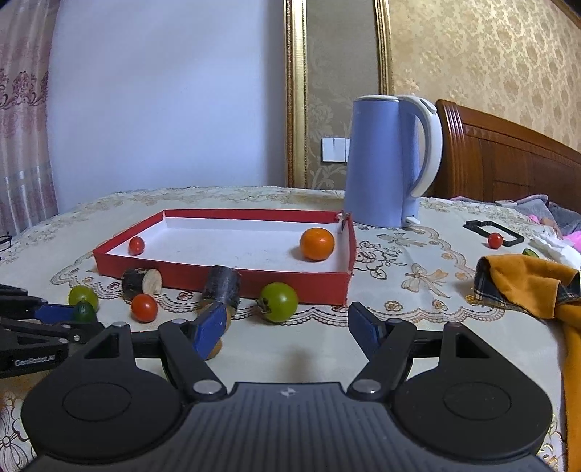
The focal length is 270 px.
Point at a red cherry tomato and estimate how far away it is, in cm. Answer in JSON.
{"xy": [136, 243], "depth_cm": 34.9}
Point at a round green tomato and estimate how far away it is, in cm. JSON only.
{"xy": [279, 300], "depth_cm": 22.1}
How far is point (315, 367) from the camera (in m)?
0.182
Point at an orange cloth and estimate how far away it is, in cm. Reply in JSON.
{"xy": [517, 281], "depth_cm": 23.1}
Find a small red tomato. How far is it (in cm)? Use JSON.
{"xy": [144, 305], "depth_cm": 21.9}
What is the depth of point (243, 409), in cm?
4.9
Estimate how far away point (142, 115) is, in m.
0.954
